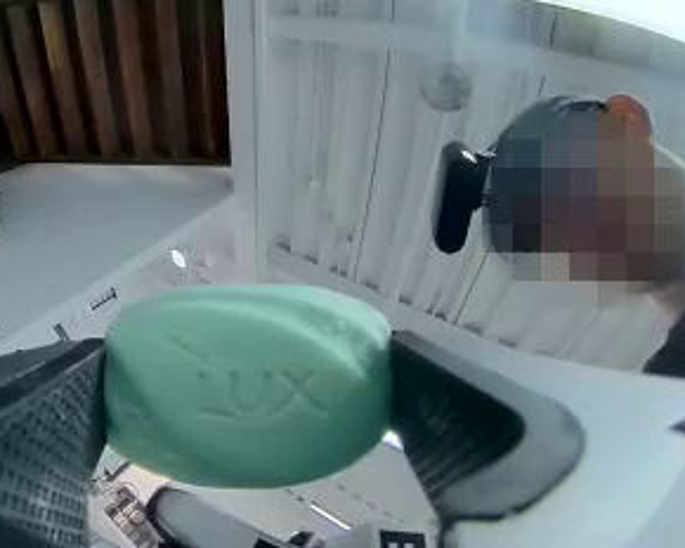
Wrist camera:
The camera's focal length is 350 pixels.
Give the 3D distance separating the point at (88, 211) and the oval green soap bar located at (246, 386).
Answer:
94.4 in
Given the point at (398, 173) and the point at (329, 367), return the one closer to the camera.
Answer:
the point at (329, 367)
What's the distance to the oval green soap bar located at (246, 386) from the camera position?
Answer:
3.2 in
Which of these two is further from the camera: the point at (168, 338), the point at (251, 41)?
Answer:
the point at (251, 41)
What is the distance between the camera and the point at (263, 372)?
Answer:
3.2 in
depth of the point at (88, 211)
Answer:
73.4 in
Find the real distance, not the image one, between the point at (329, 367) and the point at (251, 41).
Answer:
76.6 in
Estimate the camera's range to the point at (50, 178).
Answer:
79.9 in
